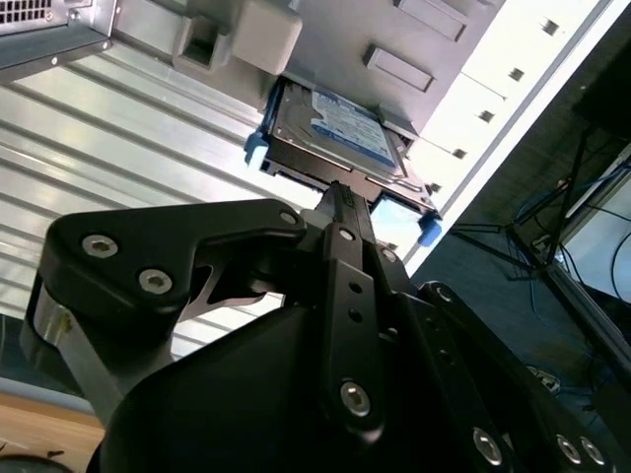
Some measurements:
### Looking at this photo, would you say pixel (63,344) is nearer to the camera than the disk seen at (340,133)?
Yes

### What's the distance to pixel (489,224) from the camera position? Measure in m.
1.312 m

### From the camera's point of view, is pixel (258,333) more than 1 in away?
Yes

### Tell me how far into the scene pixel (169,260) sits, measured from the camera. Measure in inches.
3.2 in

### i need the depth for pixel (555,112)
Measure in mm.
1141 mm

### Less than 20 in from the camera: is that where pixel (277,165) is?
Yes

